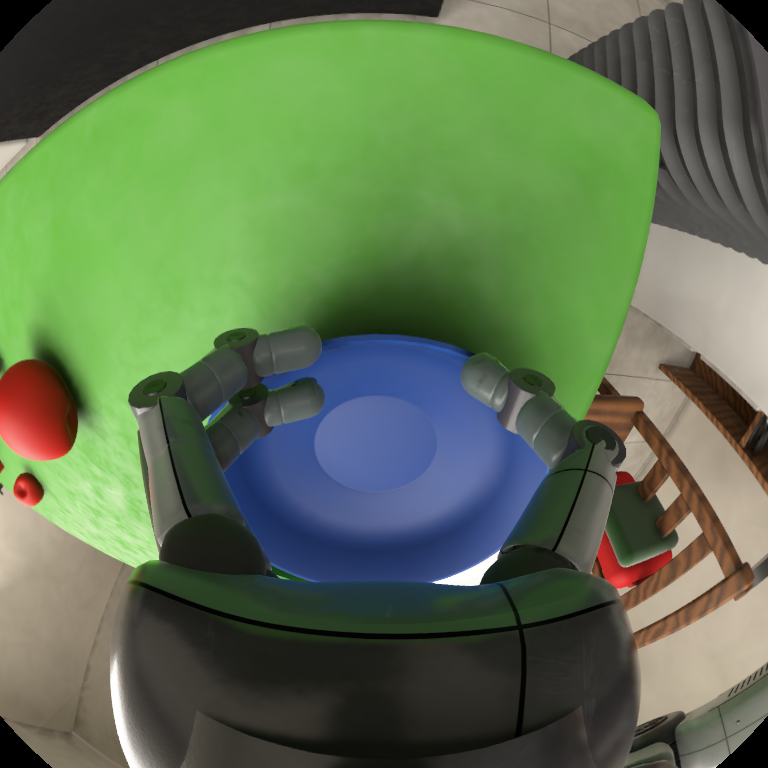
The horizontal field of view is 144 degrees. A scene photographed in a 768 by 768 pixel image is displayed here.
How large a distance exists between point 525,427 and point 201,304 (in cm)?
20.1

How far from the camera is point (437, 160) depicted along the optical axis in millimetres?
130

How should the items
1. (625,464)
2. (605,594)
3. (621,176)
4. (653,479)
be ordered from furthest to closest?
(625,464)
(653,479)
(621,176)
(605,594)

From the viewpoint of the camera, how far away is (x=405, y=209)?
0.147 meters

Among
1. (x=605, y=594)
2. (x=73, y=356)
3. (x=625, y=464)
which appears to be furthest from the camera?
(x=625, y=464)

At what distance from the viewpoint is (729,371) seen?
1.515ft

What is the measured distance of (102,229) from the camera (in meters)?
0.136

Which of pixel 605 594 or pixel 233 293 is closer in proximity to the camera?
pixel 605 594

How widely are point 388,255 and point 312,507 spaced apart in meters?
0.202

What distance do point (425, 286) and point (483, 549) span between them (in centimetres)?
19.9

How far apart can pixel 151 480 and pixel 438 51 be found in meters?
0.215

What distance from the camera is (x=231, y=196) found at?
139mm

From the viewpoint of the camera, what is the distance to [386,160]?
131mm

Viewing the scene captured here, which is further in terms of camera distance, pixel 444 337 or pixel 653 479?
pixel 653 479

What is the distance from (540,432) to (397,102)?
6.67 inches

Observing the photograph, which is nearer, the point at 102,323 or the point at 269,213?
the point at 269,213

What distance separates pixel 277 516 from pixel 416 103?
11.57 inches

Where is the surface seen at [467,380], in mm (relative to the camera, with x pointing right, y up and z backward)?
(32, 1, -114)

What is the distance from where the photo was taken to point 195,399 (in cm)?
7.2

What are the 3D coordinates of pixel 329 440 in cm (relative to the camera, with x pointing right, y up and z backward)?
(-4.1, -4.2, -22.2)

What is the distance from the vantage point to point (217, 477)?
51 mm

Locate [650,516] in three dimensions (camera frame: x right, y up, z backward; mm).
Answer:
(634, -315, -482)

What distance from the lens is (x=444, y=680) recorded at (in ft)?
0.062
